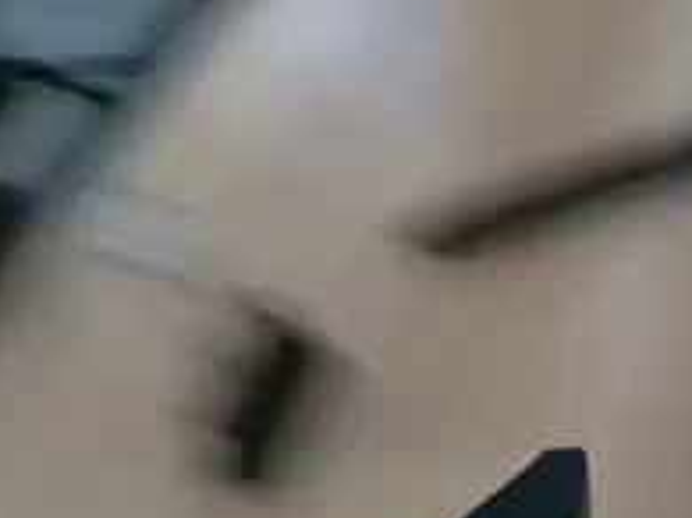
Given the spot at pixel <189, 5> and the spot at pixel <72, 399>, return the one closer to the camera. the spot at pixel <72, 399>
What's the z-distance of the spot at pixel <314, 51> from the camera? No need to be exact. 0.35m
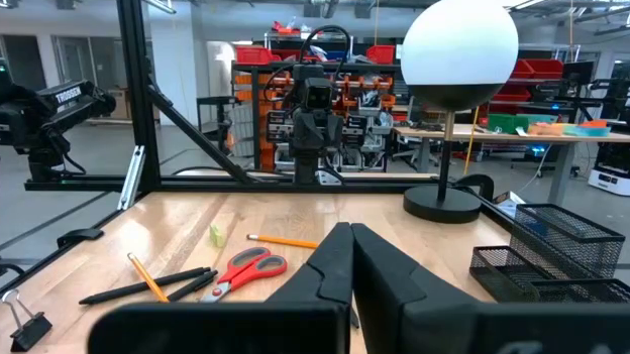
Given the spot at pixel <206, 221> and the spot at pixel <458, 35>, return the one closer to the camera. the spot at pixel <458, 35>
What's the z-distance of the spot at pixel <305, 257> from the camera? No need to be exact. 0.48m
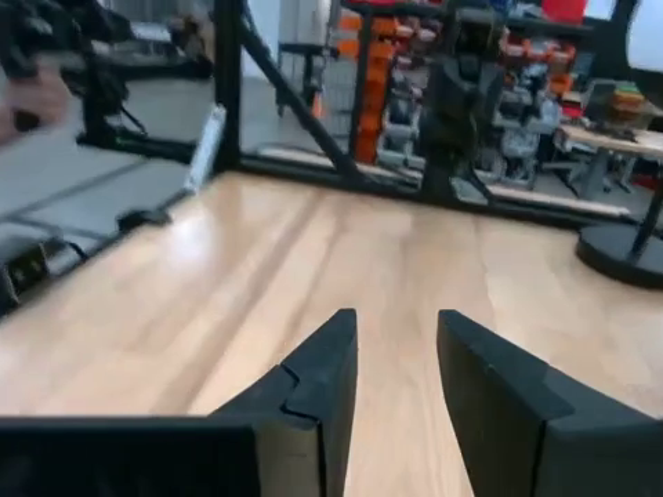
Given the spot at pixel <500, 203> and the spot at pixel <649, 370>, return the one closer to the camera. the spot at pixel <649, 370>
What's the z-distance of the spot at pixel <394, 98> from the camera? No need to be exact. 2.26m
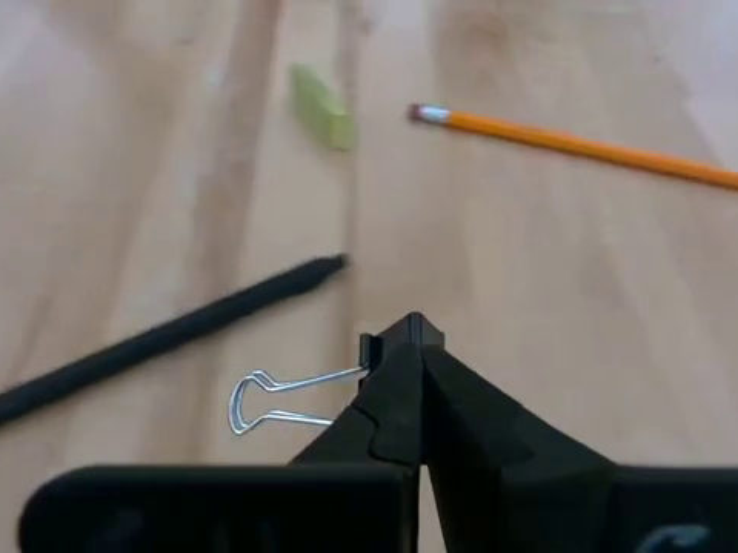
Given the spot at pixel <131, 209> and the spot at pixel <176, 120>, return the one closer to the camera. the spot at pixel <131, 209>
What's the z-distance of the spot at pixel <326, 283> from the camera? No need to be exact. 0.20m
